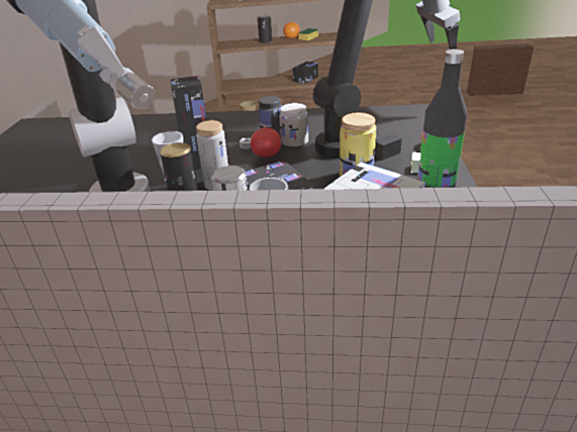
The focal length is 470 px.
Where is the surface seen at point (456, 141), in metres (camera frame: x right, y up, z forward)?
(0.319, 0.142, 0.914)

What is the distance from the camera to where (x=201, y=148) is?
1011 millimetres

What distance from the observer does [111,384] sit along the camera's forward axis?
369 millimetres

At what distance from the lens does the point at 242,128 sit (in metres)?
1.360

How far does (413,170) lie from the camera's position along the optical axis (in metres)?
1.099

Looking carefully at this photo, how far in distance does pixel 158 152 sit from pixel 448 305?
0.886m

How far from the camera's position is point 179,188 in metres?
1.009

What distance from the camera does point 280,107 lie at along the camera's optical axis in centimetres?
124.4

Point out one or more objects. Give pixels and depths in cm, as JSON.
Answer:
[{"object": "box", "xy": [189, 111], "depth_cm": 107.8}, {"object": "jar", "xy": [294, 125], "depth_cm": 119.9}]

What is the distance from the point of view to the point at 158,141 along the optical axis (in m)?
1.091

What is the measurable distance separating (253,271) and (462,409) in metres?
0.194

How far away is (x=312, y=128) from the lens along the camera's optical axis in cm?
133.5

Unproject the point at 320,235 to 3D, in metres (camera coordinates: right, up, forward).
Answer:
(0.019, -0.011, 0.276)

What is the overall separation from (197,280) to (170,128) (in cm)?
116.6

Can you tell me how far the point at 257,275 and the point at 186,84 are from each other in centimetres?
86.2
